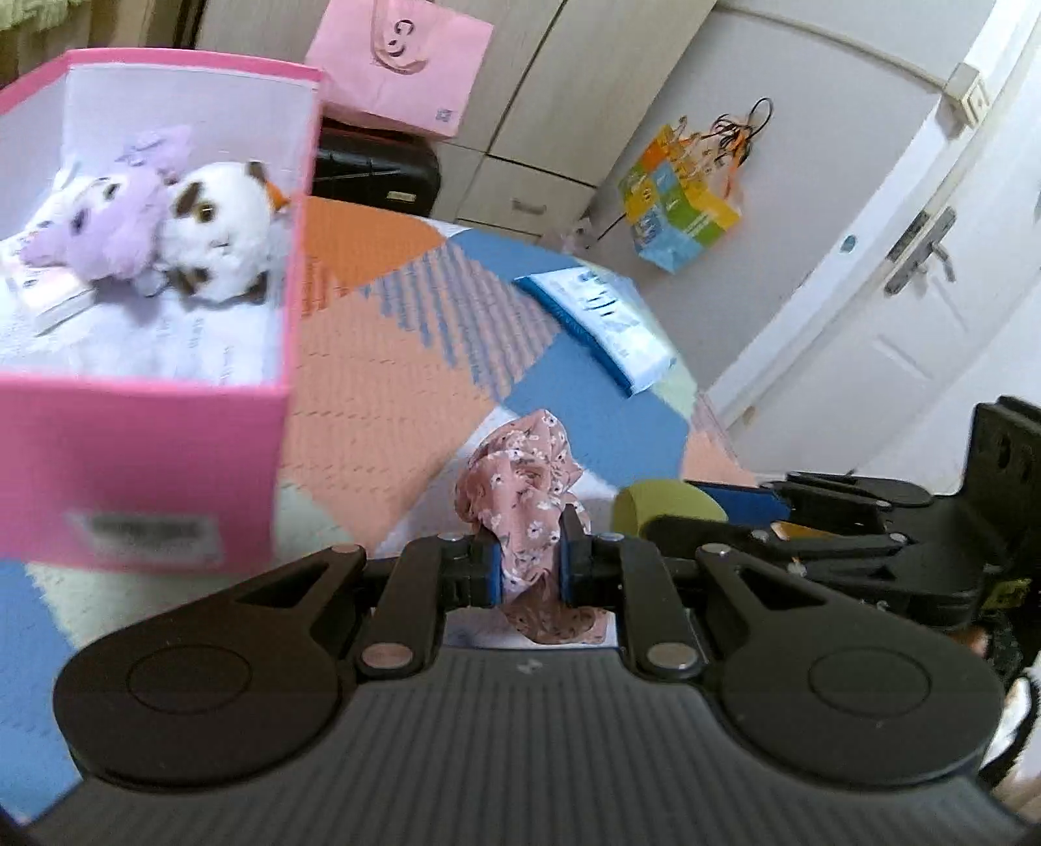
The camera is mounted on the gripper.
### If x were measured rightward from the left edge, which of the pink box @ column 121, row 474 and the image centre would have the higher x, the object or the centre?
the centre

### If a printed copy of the photo were rotated by 180 degrees twice, where would the pink box @ column 121, row 474 be, right or left?
left

